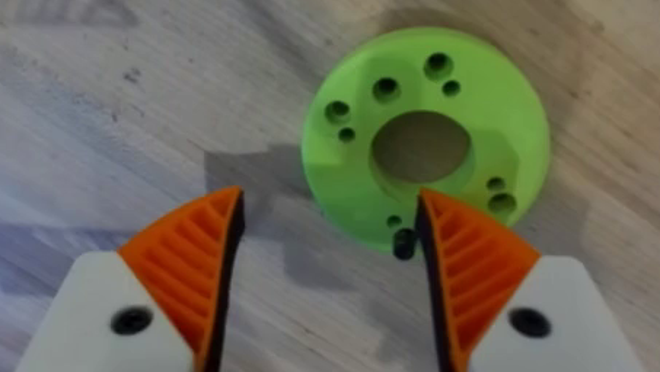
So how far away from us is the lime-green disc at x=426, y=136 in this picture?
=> 210 mm.
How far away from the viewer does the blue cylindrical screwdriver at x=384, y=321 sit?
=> Blue cylindrical screwdriver not visible.
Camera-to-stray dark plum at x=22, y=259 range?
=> Stray dark plum not visible.
